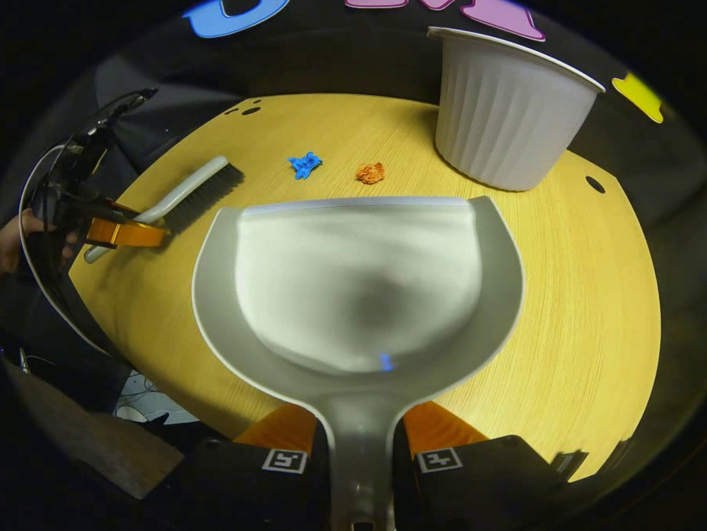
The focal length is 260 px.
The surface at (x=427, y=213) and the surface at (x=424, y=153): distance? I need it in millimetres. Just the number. 243
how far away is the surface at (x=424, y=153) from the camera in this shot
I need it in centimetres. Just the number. 35.3
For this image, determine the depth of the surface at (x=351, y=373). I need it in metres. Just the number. 0.147
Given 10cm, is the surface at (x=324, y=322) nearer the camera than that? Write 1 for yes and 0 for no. 0
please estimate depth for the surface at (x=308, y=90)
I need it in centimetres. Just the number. 57.9
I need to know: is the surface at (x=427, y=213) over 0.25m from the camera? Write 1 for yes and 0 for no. 0
